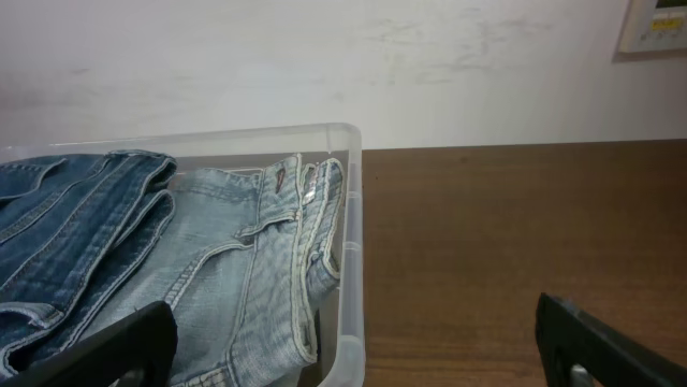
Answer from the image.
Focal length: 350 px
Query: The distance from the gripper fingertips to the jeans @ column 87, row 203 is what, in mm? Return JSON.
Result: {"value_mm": 259}
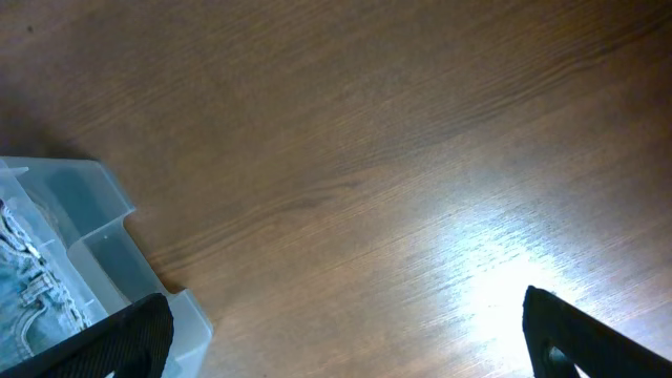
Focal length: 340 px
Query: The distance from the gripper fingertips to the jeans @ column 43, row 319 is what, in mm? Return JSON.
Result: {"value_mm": 312}
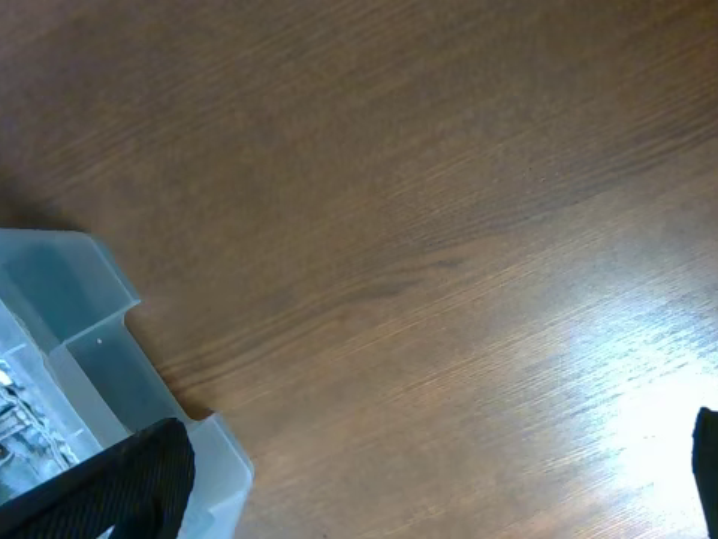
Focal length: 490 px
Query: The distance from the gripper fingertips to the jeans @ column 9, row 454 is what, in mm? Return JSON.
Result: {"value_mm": 314}
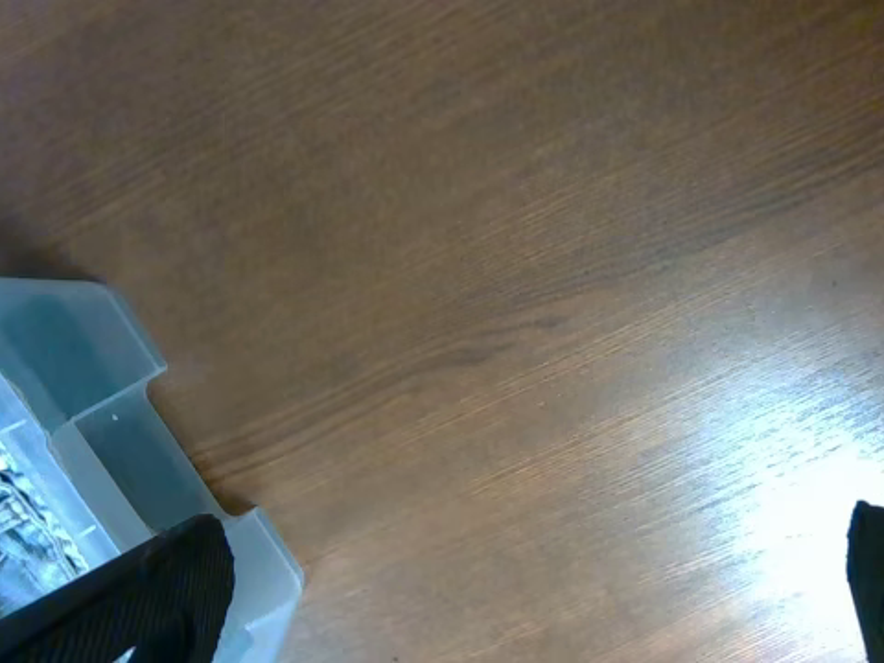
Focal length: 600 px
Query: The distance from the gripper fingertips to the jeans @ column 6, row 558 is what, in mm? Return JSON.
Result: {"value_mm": 313}
